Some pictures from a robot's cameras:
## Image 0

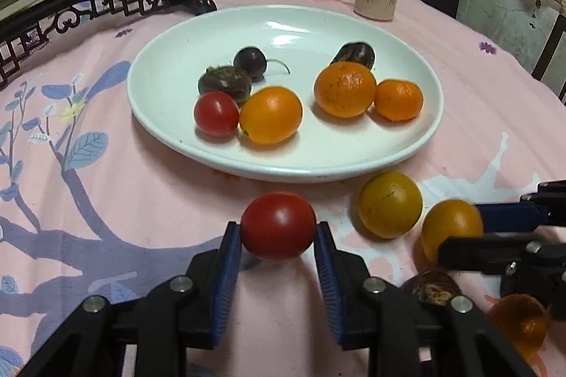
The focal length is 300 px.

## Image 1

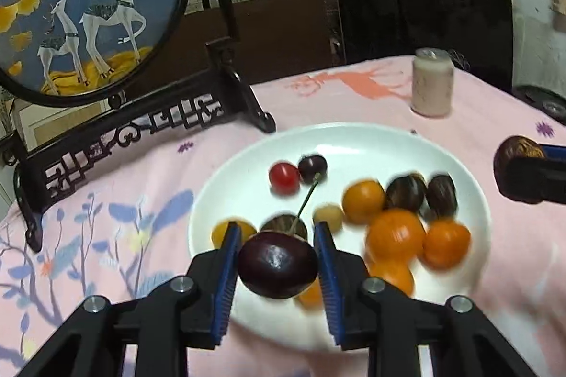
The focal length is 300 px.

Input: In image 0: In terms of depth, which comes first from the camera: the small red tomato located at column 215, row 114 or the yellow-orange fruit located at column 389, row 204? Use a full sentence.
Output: Comparing how far the small red tomato located at column 215, row 114 and the yellow-orange fruit located at column 389, row 204 are from the camera, the nearer is the yellow-orange fruit.
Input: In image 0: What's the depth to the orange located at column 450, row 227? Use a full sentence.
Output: Relative to the camera, the orange located at column 450, row 227 sits at a depth of 13 centimeters.
